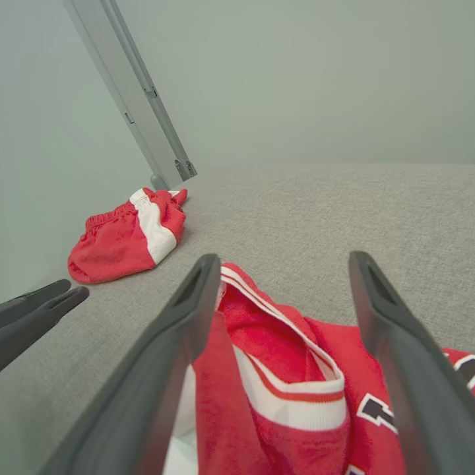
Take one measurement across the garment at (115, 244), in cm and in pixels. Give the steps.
Physical size ~ 17.4 cm
Edge pixels: (69, 271), (181, 208)
Apparent size = sqrt((181 - 69)**2 + (271 - 208)**2) = 129 px
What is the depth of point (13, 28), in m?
0.759
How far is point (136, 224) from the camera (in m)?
0.410
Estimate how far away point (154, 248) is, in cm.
37.7
